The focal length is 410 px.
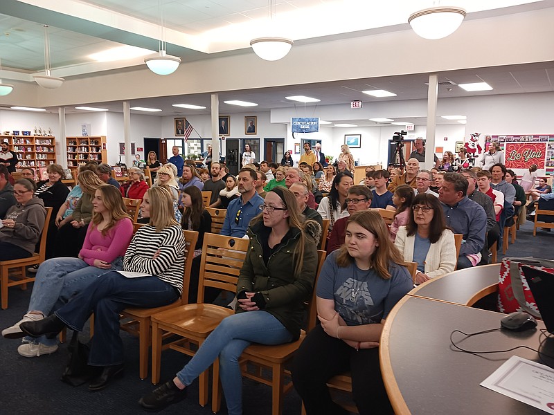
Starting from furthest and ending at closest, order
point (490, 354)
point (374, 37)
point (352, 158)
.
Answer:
point (352, 158) > point (374, 37) > point (490, 354)

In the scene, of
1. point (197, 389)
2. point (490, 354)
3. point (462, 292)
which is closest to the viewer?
point (490, 354)

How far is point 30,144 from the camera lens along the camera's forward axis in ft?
50.9

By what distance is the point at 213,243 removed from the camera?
9.20ft

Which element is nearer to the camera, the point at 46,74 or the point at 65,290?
the point at 65,290

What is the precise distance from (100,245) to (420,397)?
270cm

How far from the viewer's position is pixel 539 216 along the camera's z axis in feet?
27.0

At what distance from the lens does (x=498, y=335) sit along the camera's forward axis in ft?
4.97

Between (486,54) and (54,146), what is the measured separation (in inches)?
620

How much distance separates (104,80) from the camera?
1088cm

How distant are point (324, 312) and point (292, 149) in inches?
556

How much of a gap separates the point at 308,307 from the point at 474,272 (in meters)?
0.97

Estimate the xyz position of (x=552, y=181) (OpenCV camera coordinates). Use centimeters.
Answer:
(661, -62, 991)

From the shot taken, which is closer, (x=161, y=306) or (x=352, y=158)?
(x=161, y=306)

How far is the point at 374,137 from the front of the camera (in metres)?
19.0

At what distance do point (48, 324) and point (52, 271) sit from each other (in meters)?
0.42

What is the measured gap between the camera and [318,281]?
84.8 inches

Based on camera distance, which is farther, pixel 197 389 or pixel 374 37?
pixel 374 37

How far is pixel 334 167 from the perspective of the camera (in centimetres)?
841

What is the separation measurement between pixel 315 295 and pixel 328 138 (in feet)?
58.0

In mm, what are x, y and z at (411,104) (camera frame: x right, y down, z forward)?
(4013, -3085, 12328)

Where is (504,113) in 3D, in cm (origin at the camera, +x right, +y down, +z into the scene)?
(573, -237, 1043)

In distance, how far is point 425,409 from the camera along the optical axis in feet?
3.49
